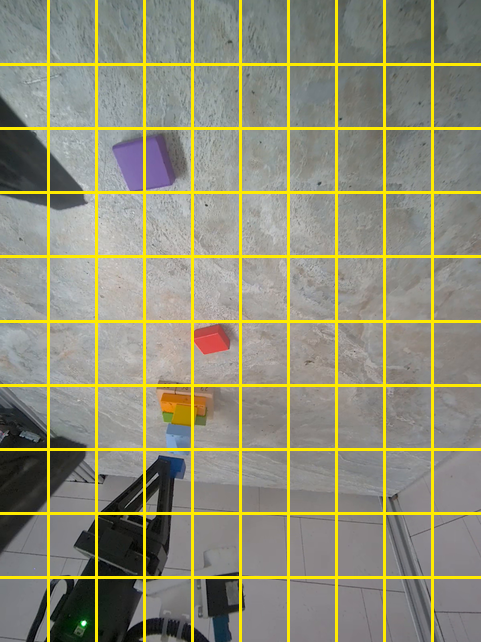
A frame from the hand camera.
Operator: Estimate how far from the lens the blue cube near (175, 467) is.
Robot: Around 32.1 centimeters.
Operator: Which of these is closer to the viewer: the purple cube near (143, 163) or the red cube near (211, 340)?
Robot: The purple cube.
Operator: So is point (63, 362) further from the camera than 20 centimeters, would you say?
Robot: Yes.
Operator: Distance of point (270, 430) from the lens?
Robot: Around 47.2 centimeters.
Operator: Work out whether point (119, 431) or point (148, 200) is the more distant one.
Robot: Point (119, 431).
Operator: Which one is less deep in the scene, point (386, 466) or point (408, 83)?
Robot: Point (408, 83).
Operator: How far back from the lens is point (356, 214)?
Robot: Around 21.4 centimeters.
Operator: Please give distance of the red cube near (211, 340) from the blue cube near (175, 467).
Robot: Around 16.4 centimeters.
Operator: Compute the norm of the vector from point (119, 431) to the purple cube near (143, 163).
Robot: Around 48.7 centimeters.
